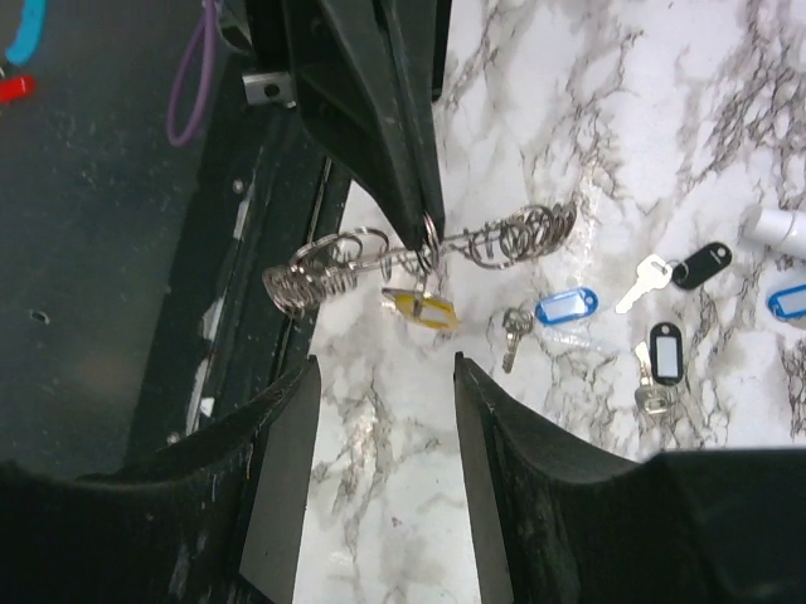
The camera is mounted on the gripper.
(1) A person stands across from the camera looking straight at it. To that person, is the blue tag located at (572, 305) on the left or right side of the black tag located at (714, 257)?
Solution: Right
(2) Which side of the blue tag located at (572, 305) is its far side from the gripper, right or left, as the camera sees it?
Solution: Right
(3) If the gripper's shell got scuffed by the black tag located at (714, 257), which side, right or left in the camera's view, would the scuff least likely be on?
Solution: Left
